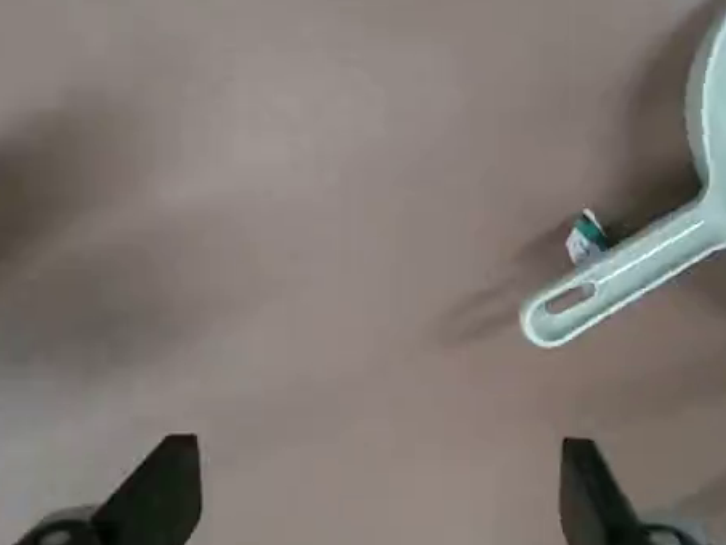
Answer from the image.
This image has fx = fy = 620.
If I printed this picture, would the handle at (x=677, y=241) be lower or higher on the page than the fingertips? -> Higher.
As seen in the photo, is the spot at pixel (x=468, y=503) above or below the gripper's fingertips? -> Below.
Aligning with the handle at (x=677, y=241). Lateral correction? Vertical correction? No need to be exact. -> Right by 16cm and up by 3cm.
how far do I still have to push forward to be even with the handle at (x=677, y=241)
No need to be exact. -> 22cm.
